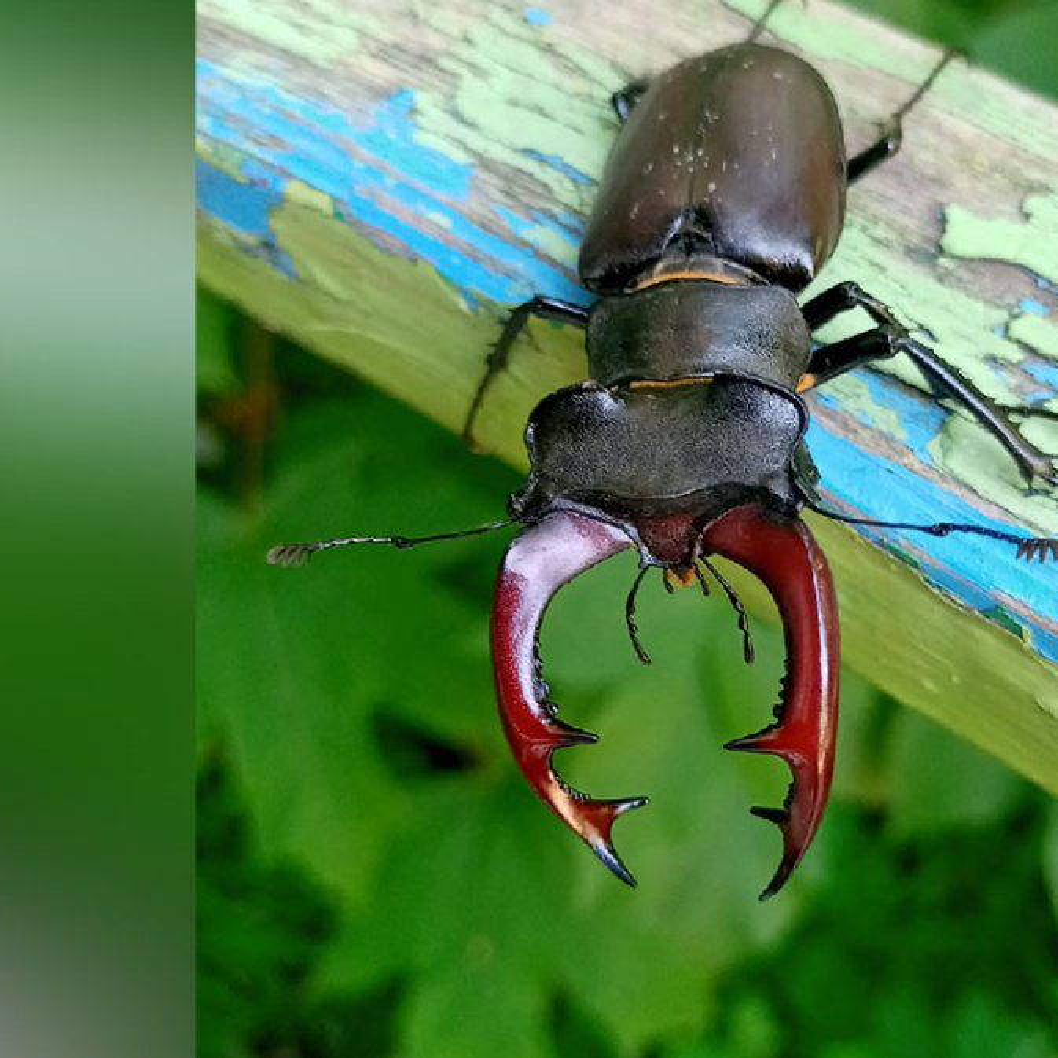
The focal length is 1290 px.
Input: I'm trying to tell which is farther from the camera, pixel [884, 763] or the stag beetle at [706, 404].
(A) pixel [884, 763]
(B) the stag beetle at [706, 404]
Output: A
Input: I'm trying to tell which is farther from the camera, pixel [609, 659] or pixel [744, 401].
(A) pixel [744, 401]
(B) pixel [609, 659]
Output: B
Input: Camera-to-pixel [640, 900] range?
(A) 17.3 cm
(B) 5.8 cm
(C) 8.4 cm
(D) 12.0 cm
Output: D
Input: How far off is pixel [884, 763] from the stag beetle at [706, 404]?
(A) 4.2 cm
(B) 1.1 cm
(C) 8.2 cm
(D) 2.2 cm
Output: A
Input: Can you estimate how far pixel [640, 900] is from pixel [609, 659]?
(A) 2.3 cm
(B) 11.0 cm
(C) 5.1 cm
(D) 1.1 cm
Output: A
